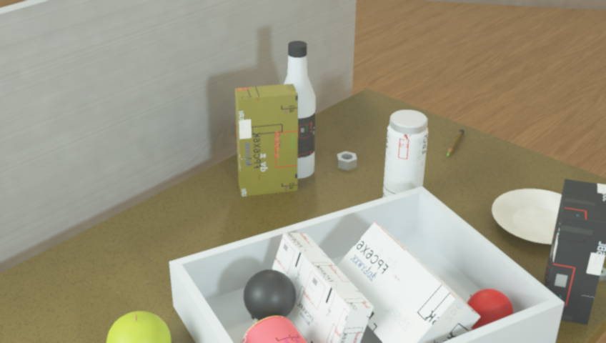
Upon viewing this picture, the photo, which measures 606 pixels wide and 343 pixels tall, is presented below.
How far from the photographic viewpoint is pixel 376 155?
1451 mm

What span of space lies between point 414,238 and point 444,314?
0.295 m

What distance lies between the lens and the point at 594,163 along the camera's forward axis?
273.1 centimetres

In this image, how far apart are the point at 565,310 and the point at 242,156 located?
0.535 meters

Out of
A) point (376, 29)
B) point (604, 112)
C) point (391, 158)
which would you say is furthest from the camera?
point (376, 29)

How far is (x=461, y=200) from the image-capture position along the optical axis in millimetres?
1328

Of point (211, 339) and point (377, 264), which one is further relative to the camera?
point (377, 264)

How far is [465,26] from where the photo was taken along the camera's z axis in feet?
12.454

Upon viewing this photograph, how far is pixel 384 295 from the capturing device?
3.293 ft

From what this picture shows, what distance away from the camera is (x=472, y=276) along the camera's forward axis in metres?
1.140

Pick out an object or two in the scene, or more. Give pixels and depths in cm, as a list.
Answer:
- ball (269, 294): 99.5 cm
- pencil (455, 141): 147.6 cm

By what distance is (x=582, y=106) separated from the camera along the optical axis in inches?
122.07

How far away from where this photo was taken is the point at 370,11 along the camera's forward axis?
3963 millimetres

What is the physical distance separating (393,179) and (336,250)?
166 millimetres

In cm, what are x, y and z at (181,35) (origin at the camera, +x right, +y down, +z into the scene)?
(-19.7, -22.0, 131.6)

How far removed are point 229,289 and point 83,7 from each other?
449mm

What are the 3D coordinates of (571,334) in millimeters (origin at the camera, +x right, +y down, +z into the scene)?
(349, 212, 1058)

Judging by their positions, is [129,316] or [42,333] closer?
[129,316]
